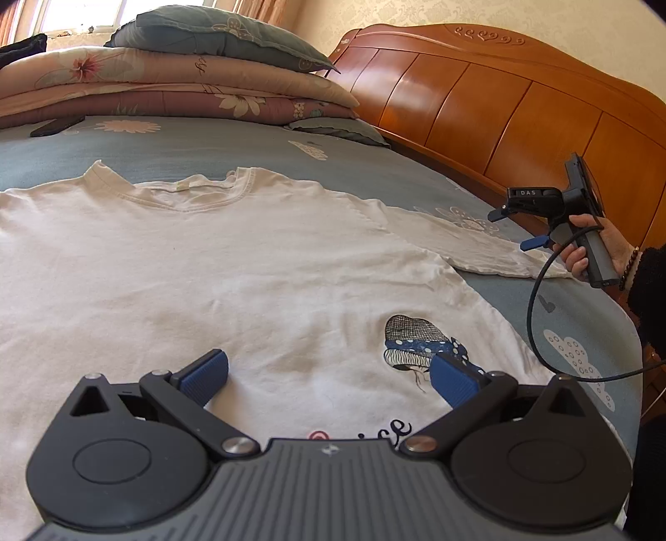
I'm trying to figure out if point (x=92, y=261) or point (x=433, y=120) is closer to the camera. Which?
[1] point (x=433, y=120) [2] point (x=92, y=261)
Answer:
[2]
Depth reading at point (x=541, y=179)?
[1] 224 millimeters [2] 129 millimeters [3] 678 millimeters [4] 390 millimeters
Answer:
[3]
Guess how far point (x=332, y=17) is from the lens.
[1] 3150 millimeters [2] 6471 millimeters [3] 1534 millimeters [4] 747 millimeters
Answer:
[3]
